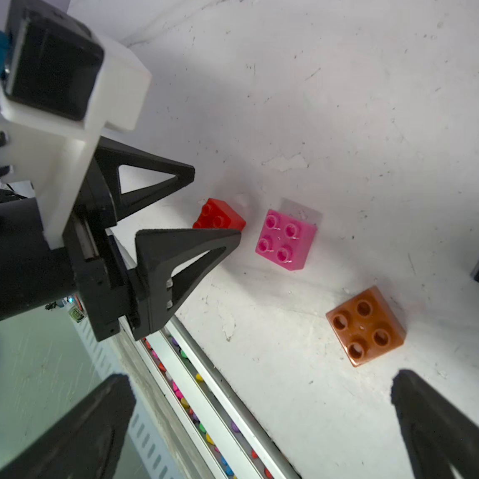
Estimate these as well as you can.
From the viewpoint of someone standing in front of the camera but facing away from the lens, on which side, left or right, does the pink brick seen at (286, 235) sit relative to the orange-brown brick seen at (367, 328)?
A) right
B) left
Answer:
B
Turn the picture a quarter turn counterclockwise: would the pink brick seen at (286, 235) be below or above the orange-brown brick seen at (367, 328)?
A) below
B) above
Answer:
A
